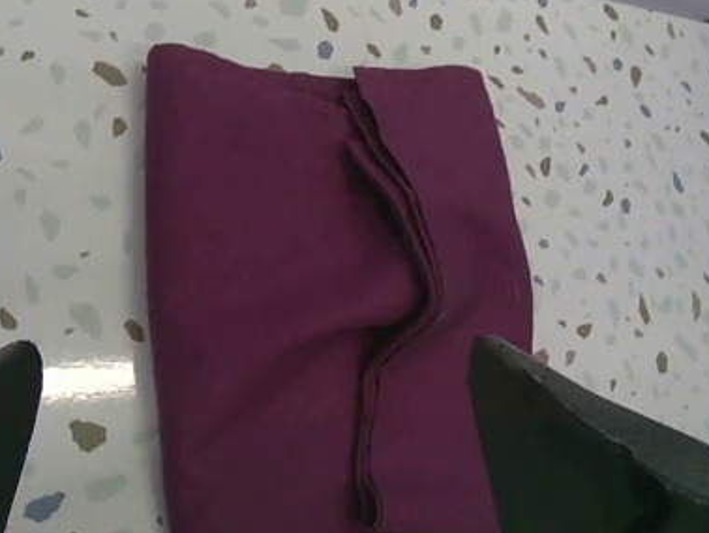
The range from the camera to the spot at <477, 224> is 476 millimeters.
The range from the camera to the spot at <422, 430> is 439 millimeters.
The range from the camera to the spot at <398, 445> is 426 millimeters.
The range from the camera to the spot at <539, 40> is 643 millimeters.
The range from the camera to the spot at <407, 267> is 424 millimeters.
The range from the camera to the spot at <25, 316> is 356 millimeters.
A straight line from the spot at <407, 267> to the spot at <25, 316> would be 208 millimeters long.
